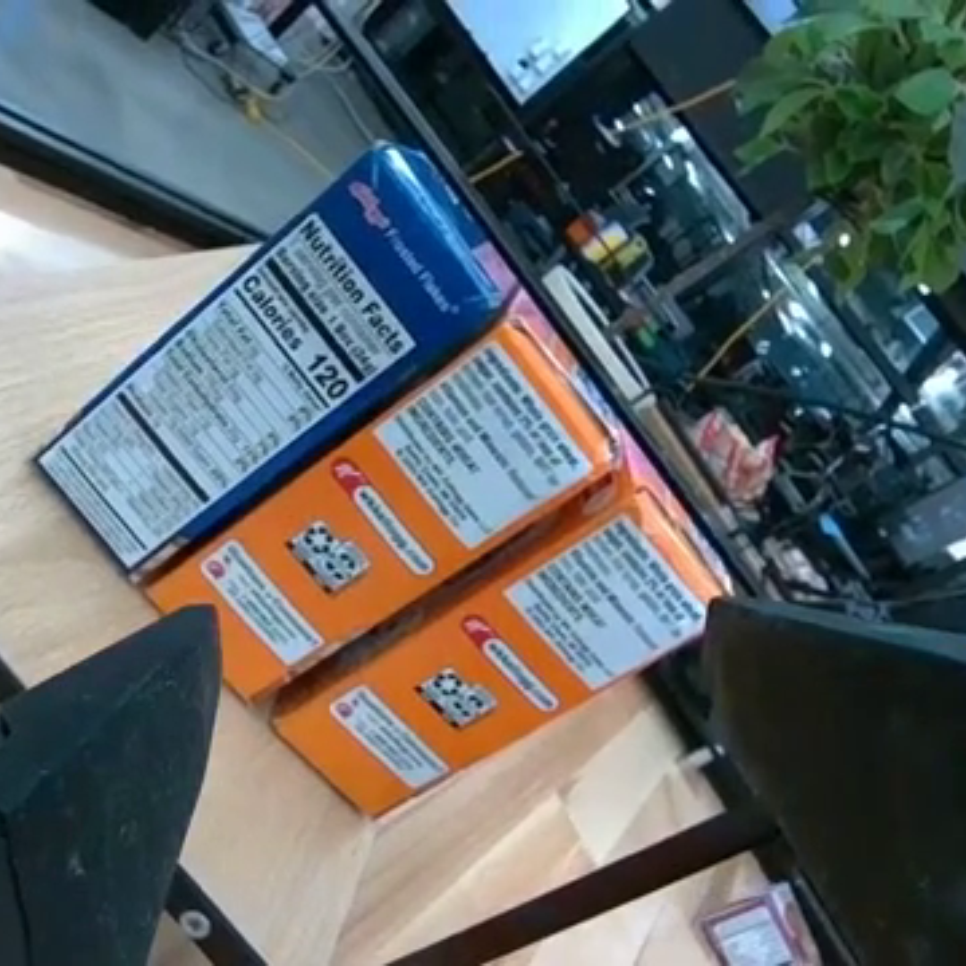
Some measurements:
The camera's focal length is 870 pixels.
Tell me: which way should the gripper move sideways to line up with the orange box seen at x=489, y=446, left or right?
A. right
B. left
A. right
left or right: the blue box seen at x=358, y=299 position relative to gripper in the image?
A. right
B. left
B. left
Vertical direction only, in the image: which way is the blue box seen at x=358, y=299 from the orange box seen at x=489, y=446, up or down?
A. up
B. down
A. up
